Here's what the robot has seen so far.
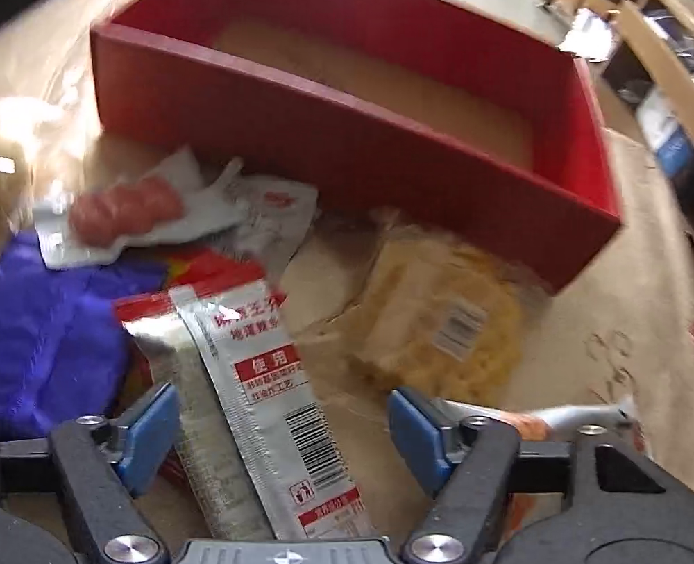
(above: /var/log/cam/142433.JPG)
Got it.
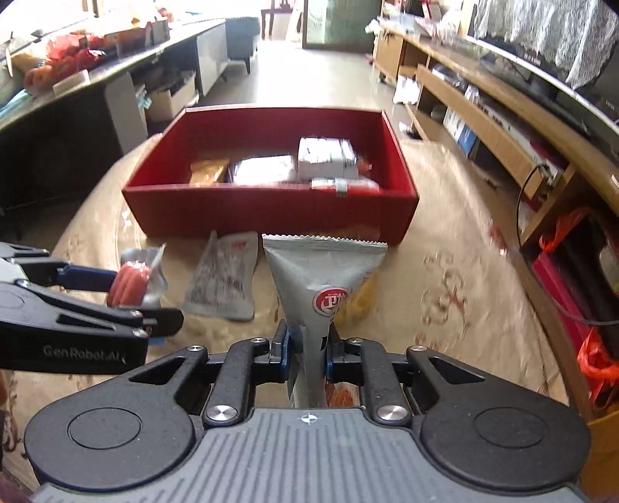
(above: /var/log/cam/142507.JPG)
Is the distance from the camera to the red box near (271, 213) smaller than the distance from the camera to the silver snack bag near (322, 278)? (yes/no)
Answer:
No.
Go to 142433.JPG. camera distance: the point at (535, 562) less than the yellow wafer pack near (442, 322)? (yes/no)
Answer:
Yes.
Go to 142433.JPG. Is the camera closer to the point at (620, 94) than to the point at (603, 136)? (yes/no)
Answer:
No.
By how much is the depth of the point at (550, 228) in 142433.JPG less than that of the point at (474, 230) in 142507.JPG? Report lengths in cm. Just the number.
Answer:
6.7
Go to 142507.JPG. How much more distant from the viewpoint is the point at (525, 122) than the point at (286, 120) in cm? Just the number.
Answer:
12.7
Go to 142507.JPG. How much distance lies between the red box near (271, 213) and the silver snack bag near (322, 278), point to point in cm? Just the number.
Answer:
16.1
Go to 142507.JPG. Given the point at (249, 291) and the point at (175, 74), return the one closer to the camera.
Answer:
point at (249, 291)
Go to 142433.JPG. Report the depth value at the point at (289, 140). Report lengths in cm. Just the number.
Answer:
23.6
